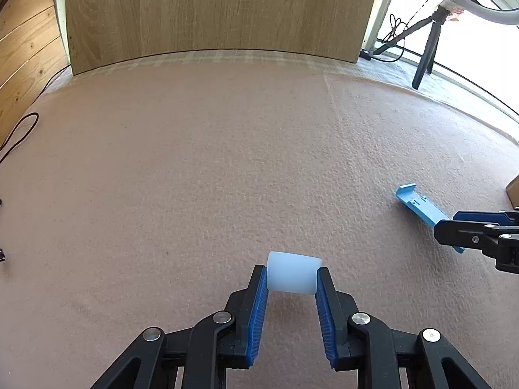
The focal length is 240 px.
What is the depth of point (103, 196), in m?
0.146
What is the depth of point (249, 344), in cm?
6.7
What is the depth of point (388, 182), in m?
0.201
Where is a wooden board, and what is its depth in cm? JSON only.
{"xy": [263, 15], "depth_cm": 26.4}
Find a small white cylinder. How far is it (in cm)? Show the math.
Location: (293, 273)
Edges: (291, 292), (295, 254)
Size in the image = sqrt((295 - 291)**2 + (292 - 254)**2) = 38 px
Actual size ~ 2.0 cm
Depth = focal length * actual size / size in the image = 240 * 2.0 / 38 = 12.6 cm
